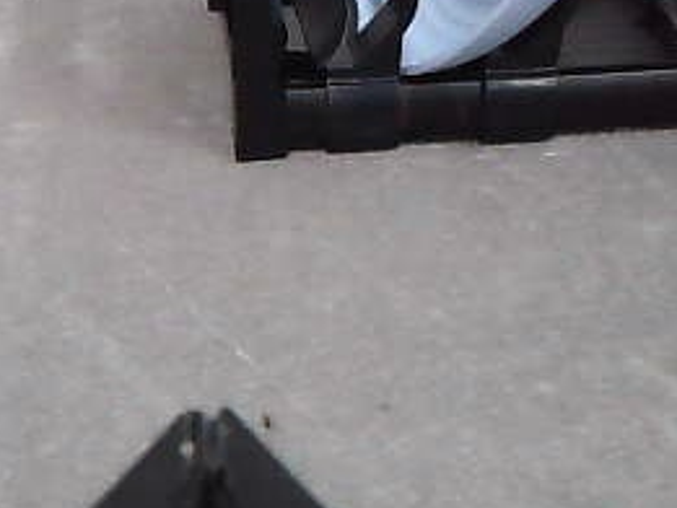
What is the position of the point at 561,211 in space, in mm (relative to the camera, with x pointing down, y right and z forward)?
(-13, 65, 357)

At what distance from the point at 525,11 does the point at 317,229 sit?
0.278 ft

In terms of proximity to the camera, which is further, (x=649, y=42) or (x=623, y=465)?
(x=649, y=42)

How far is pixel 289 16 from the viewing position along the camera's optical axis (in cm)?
42.0

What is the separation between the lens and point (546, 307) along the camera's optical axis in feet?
1.056

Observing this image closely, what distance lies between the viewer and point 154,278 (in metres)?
0.322

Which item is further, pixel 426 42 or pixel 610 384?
pixel 426 42

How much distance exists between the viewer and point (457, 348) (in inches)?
12.09

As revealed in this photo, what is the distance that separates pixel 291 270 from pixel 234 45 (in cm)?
7.2

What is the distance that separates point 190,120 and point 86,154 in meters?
0.038

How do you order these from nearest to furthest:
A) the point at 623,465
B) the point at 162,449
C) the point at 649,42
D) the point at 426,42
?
the point at 162,449, the point at 623,465, the point at 426,42, the point at 649,42

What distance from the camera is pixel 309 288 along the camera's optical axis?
12.70 inches

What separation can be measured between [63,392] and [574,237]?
153mm

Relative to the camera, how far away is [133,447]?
0.897 ft

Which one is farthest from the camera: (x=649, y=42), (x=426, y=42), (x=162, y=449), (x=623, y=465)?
(x=649, y=42)

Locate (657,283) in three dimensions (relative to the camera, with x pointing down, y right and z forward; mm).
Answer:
(8, 86, 332)

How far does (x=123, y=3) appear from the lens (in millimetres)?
451

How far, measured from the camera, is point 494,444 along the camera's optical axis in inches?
11.11

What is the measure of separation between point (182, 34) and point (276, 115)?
9.1 centimetres

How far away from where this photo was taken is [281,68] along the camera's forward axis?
357 mm

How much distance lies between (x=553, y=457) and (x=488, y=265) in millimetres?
70

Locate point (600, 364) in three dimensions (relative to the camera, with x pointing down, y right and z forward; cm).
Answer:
(2.7, 6.5, 30.6)

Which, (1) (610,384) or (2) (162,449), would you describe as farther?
(1) (610,384)
